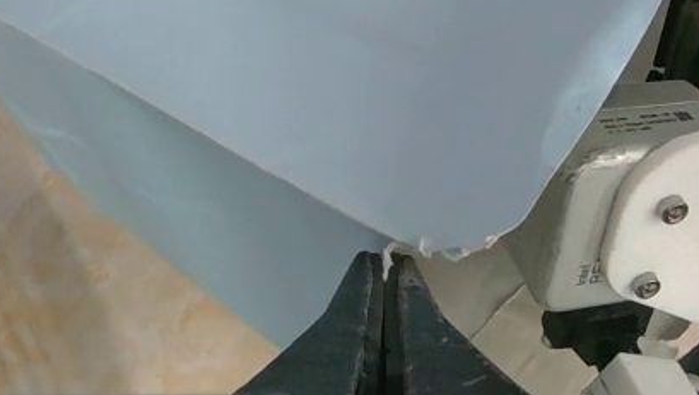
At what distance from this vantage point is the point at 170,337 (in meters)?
0.37

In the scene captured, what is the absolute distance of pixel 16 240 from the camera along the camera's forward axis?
0.35m

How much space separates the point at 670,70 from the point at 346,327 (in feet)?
0.39

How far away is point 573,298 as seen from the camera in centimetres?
15.1

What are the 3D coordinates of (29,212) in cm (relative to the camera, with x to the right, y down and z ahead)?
(-14.9, 0.7, 35.3)

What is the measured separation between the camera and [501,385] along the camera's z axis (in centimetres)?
8.3

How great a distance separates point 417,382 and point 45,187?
1.024 feet

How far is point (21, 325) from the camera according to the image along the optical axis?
0.35m

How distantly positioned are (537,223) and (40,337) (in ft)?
0.90

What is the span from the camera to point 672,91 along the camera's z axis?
154 mm

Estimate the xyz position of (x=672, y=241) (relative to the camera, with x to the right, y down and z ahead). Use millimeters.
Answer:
(64, 9, 143)

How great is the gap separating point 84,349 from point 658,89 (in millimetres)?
290

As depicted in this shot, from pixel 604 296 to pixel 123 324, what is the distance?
266 millimetres

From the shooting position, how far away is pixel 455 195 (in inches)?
5.45

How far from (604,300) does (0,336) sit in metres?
0.29

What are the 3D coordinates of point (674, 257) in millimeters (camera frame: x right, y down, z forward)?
(65, 12, 145)

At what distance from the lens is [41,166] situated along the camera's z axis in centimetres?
35.6

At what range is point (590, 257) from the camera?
14.6 cm
